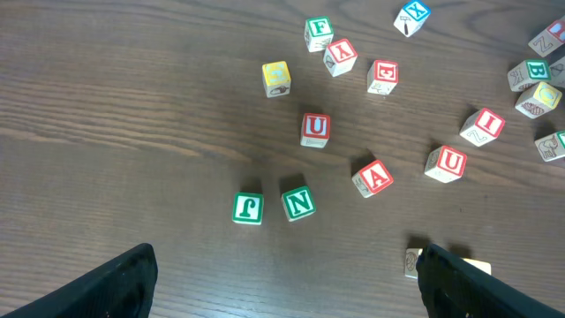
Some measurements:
What's the lateral misalignment of the red-faced cube located at (372, 179) relative to the jaws?
(A) left 9.7 cm
(B) right 9.7 cm
(B) right 9.7 cm
what's the in-plane offset to the yellow-faced cube located at (275, 70) from the tool tip's line
left 1.1 cm, then up 1.6 cm
Would the gripper still be short of the green-lettered cube located at (248, 204) after advancing 7.9 cm in the direction it points?
(A) No
(B) Yes
(B) Yes
